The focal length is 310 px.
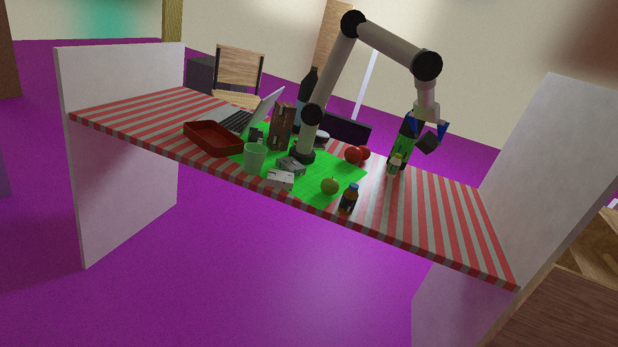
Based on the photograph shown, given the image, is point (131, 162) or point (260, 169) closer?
point (260, 169)

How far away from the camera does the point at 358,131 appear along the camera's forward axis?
2.664m

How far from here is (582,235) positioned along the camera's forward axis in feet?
4.218

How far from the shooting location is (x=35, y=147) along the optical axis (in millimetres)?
2184

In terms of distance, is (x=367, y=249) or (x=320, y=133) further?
(x=367, y=249)

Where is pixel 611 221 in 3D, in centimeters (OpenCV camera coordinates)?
(107.4, 17.0, 110.6)

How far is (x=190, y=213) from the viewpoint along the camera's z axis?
6.532 feet

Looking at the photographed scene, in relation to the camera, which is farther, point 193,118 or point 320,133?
point 320,133

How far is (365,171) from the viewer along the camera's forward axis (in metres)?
1.297

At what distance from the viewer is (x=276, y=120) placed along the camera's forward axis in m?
1.195

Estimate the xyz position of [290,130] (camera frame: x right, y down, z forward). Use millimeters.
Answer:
(-72, -170, 1231)

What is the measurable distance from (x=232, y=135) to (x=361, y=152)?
0.527 metres

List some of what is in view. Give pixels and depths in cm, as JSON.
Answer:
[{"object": "block", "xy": [427, 142], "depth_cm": 111.9}, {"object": "box", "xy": [290, 166], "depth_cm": 110.7}, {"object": "tray", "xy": [214, 138], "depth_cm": 121.1}, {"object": "cup", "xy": [253, 158], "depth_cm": 100.4}]

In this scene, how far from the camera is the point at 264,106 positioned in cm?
129.8

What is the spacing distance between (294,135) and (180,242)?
0.925 meters

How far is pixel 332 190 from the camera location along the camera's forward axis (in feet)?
3.354

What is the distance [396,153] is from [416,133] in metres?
0.148

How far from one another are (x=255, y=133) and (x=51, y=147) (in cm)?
194.5
